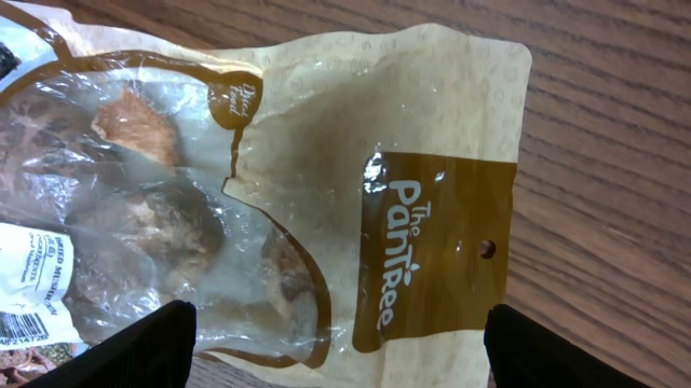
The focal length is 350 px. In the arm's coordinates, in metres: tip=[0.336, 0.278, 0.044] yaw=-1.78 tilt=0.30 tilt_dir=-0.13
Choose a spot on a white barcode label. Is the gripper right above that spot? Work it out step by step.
White barcode label: pixel (26, 286)
Going straight down, the gripper lands at: (345, 271)
Offset right in the image ≈ -0.118 m
Offset up in the image ≈ -0.005 m
Image right, in the arm's axes = (cos(yaw), sin(yaw)) = (cos(-1.78), sin(-1.78)) = (-0.208, -0.978)
Image up, in the arm's axes = (-sin(yaw), cos(yaw)) = (0.978, -0.208)
Move = offset right × image right + offset up × image up = -0.118 × (-0.208, -0.978) + (-0.005) × (0.978, -0.208) = (0.020, 0.116) m
Target = tip + move = (0.336, 0.278) + (0.020, 0.116) = (0.356, 0.394) m
Distance to move = √(0.020² + 0.116²) = 0.118 m
Lined up (within 0.02 m)? 0.118 ≥ 0.02, so no
